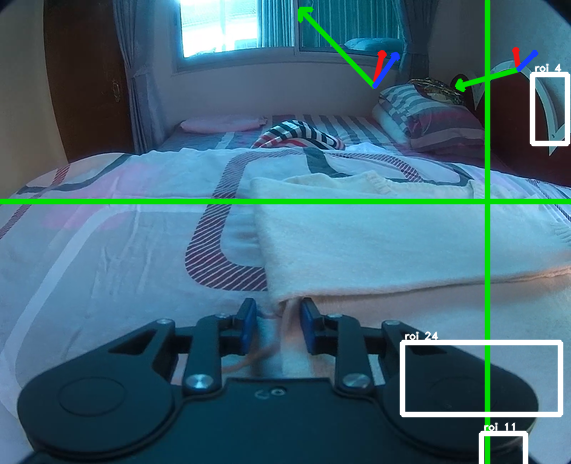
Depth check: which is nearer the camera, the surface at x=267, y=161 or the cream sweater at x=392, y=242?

The cream sweater at x=392, y=242

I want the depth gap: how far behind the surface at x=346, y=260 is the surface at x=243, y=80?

132.9 centimetres

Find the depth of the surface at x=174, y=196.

27.7 centimetres

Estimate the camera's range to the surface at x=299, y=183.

27.1 centimetres

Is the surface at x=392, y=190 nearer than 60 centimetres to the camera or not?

Yes

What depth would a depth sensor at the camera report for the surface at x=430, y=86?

112.2 centimetres

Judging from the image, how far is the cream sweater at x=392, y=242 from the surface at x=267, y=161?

20.8 centimetres

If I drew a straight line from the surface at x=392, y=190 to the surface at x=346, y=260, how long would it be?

13.9 centimetres

